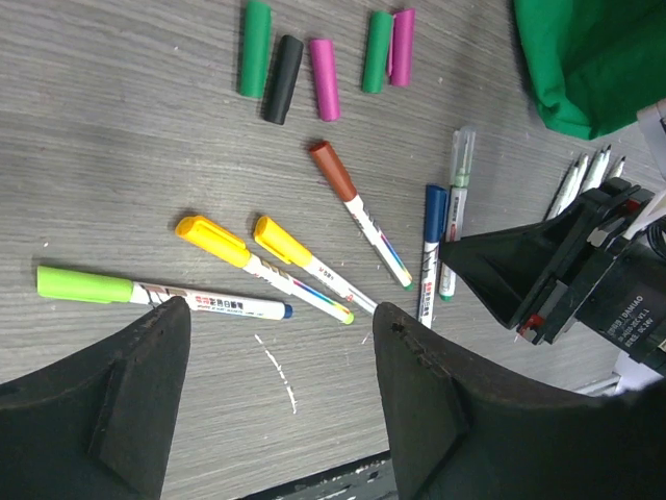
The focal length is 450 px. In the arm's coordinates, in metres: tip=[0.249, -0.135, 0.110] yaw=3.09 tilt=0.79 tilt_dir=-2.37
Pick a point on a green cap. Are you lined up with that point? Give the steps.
Green cap: at (71, 285)
Going straight down, the gripper lands at: (172, 237)
Error right in the picture ≈ -0.050 m
Error up in the picture ≈ -0.012 m
Picture right, in the arm's axes = (cos(yaw), sin(yaw)) = (cos(3.09), sin(3.09)) = (-0.999, 0.052)
Picture up, in the arm's axes = (-sin(yaw), cos(yaw)) = (-0.052, -0.999)
Move = error right * picture right + error up * picture up = -0.050 * (-0.999, 0.052) + (-0.012) * (-0.052, -0.999) = (0.051, 0.009) m
New position = tip + move = (0.249, -0.135) + (0.051, 0.009) = (0.300, -0.126) m
Length of the move = sqrt(0.051^2 + 0.009^2) = 0.052 m
Lined up (within 0.02 m)? 0.052 >= 0.02, so no
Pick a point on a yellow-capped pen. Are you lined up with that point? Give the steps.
Yellow-capped pen: at (273, 239)
Going straight down, the gripper lands at: (172, 237)
Error right in the picture ≈ 0.052 m
Error up in the picture ≈ -0.007 m
Picture right, in the arm's axes = (cos(yaw), sin(yaw)) = (cos(3.09), sin(3.09)) = (-0.999, 0.052)
Picture up, in the arm's axes = (-sin(yaw), cos(yaw)) = (-0.052, -0.999)
Move = error right * picture right + error up * picture up = 0.052 * (-0.999, 0.052) + (-0.007) * (-0.052, -0.999) = (-0.052, 0.010) m
New position = tip + move = (0.249, -0.135) + (-0.052, 0.010) = (0.197, -0.125) m
Length of the move = sqrt((-0.052)^2 + 0.010^2) = 0.053 m
Lined up (within 0.02 m)? 0.053 >= 0.02, so no
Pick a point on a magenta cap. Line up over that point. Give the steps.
Magenta cap: at (318, 46)
Going straight down, the gripper lands at: (172, 237)
Error right in the picture ≈ 0.078 m
Error up in the picture ≈ 0.091 m
Picture right, in the arm's axes = (cos(yaw), sin(yaw)) = (cos(3.09), sin(3.09)) = (-0.999, 0.052)
Picture up, in the arm's axes = (-sin(yaw), cos(yaw)) = (-0.052, -0.999)
Move = error right * picture right + error up * picture up = 0.078 * (-0.999, 0.052) + 0.091 * (-0.052, -0.999) = (-0.083, -0.087) m
New position = tip + move = (0.249, -0.135) + (-0.083, -0.087) = (0.166, -0.222) m
Length of the move = sqrt((-0.083)^2 + (-0.087)^2) = 0.120 m
Lined up already (within 0.02 m)? 0.120 >= 0.02, so no
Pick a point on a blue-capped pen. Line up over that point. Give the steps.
Blue-capped pen: at (435, 193)
Going straight down, the gripper lands at: (172, 237)
Error right in the picture ≈ 0.186 m
Error up in the picture ≈ 0.004 m
Picture right, in the arm's axes = (cos(yaw), sin(yaw)) = (cos(3.09), sin(3.09)) = (-0.999, 0.052)
Picture up, in the arm's axes = (-sin(yaw), cos(yaw)) = (-0.052, -0.999)
Move = error right * picture right + error up * picture up = 0.186 * (-0.999, 0.052) + 0.004 * (-0.052, -0.999) = (-0.186, 0.006) m
New position = tip + move = (0.249, -0.135) + (-0.186, 0.006) = (0.063, -0.129) m
Length of the move = sqrt((-0.186)^2 + 0.006^2) = 0.186 m
Lined up already (within 0.02 m)? 0.186 >= 0.02, so no
